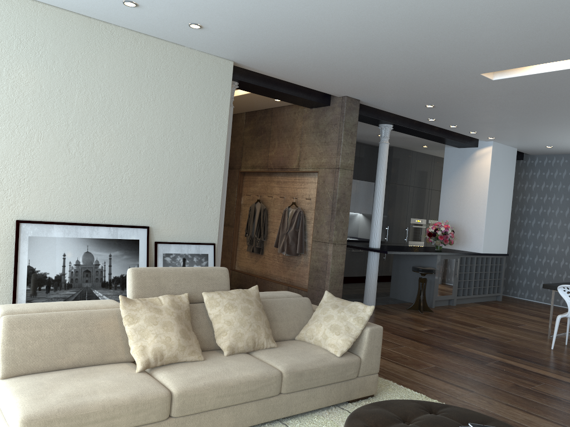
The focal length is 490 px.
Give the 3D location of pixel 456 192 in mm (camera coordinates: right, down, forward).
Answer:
(3299, -402, 9514)

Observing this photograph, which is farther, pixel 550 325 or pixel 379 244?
pixel 379 244

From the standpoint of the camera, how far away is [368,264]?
25.7 feet

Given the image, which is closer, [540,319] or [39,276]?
[39,276]

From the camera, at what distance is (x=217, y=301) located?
139 inches

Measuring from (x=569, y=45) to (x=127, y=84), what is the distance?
12.8ft

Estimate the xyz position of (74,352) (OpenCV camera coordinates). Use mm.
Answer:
(-1240, 823, 2913)

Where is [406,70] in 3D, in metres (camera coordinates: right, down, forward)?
(1.27, -1.50, 5.18)

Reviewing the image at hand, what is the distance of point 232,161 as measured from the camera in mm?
8584

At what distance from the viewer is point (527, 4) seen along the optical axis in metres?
3.40

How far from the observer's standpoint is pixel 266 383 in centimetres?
315

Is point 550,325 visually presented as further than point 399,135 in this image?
No

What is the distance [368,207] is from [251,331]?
7.78m

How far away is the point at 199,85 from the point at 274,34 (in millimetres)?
1106

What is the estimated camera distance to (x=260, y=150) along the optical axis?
7.96m

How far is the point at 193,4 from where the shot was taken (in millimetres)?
3943

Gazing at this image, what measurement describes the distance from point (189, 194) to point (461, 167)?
616 cm

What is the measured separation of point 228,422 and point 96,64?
10.9ft

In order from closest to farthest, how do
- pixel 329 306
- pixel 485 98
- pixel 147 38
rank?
pixel 329 306 → pixel 147 38 → pixel 485 98

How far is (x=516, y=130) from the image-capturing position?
786cm

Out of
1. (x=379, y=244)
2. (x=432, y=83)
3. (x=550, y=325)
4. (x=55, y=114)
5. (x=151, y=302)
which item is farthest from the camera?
(x=379, y=244)

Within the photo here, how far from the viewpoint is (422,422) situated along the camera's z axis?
266cm

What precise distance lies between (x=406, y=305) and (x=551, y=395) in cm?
386
